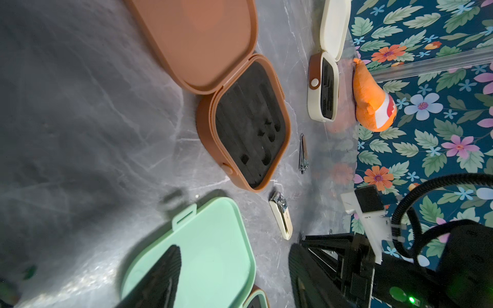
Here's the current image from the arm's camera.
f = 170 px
Right now, the brown case at pixel (x=201, y=34) is 0.134m from the gripper tips.
